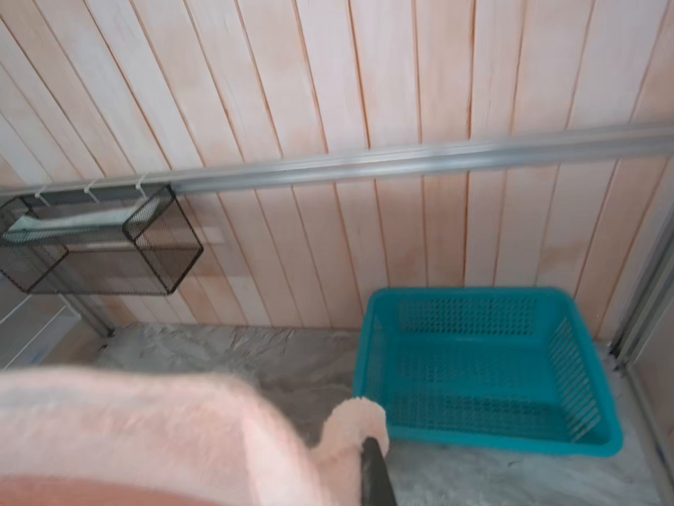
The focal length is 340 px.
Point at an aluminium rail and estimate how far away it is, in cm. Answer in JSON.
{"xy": [416, 160], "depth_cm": 47.1}
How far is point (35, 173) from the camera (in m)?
0.641
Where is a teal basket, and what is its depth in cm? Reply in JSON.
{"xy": [486, 365], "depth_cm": 63.2}
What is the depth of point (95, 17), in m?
0.458
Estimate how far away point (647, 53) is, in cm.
37.3
